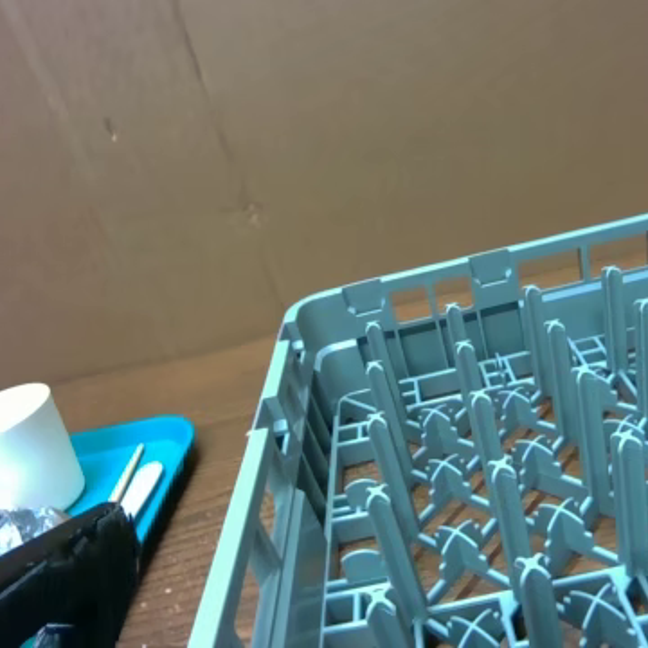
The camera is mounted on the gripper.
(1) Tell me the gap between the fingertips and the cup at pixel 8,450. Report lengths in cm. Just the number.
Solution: 40.4
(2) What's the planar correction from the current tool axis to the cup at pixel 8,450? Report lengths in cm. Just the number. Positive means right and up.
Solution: (-27.2, -17.0)
